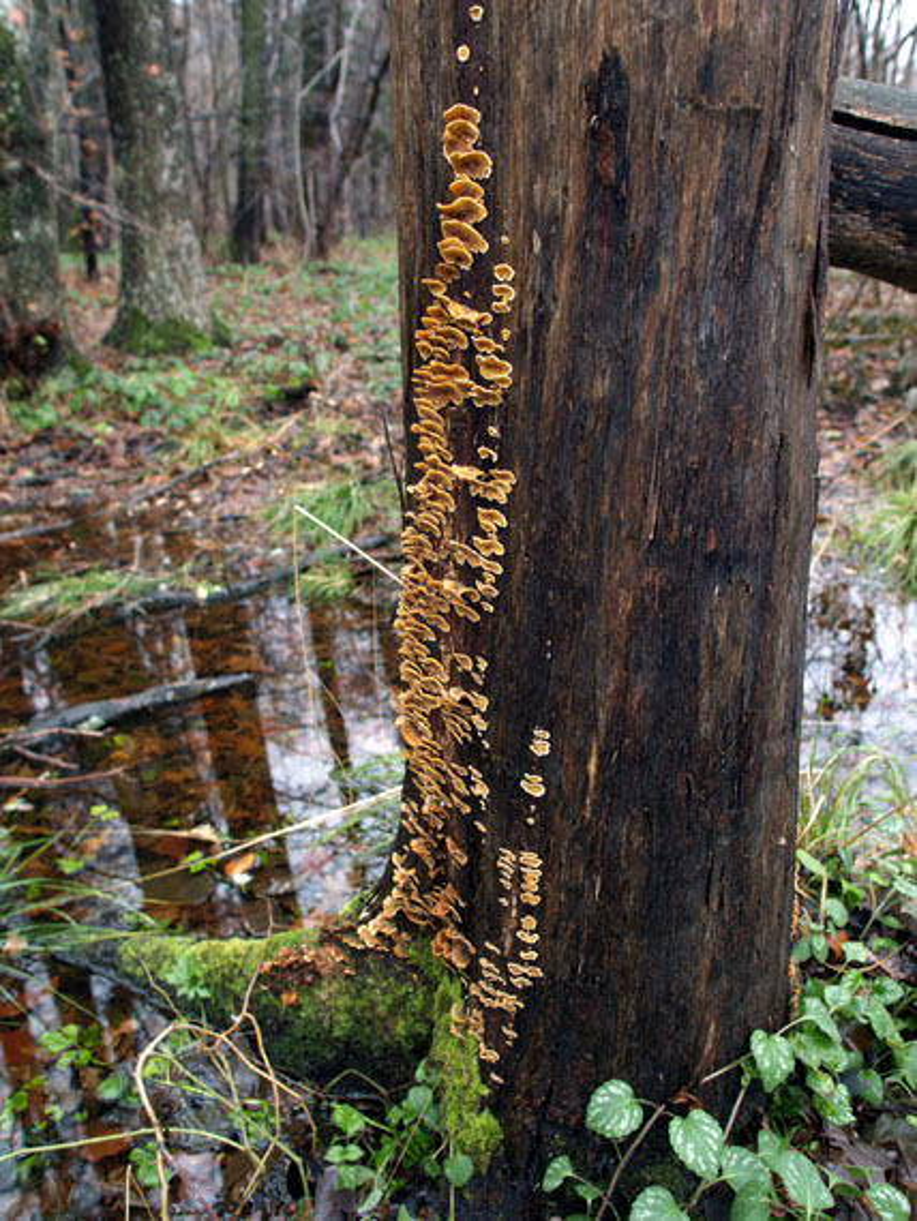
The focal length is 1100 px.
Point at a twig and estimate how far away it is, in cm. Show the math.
Pixel: (626, 1159)
Edges: (596, 1219), (660, 1104)
Span in pixels = √((660 − 596)² + (1219 − 1104)²) = 132 px
Real span ≈ 9.6 cm
Depth = focal length × real span ÷ span in pixels = 1100 × 9.6 ÷ 132 = 80.0 cm
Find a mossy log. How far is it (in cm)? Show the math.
Pixel: (328, 1014)
Edges: (131, 937), (478, 1069)
Span in pixels = √((478 − 131)² + (1069 − 937)²) = 371 px
Real span ≈ 33.4 cm
Depth = focal length × real span ÷ span in pixels = 1100 × 33.4 ÷ 371 = 99.0 cm
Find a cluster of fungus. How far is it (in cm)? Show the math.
Pixel: (453, 613)
Edges: (478, 5), (487, 1067)
Span in pixels = √((487 − 478)² + (1067 − 5)²) = 1062 px
Real span ≈ 74.8 cm
Depth = focal length × real span ÷ span in pixels = 1100 × 74.8 ÷ 1062 = 77.5 cm
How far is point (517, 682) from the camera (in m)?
0.75
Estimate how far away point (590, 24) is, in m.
0.62
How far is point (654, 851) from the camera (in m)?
0.75
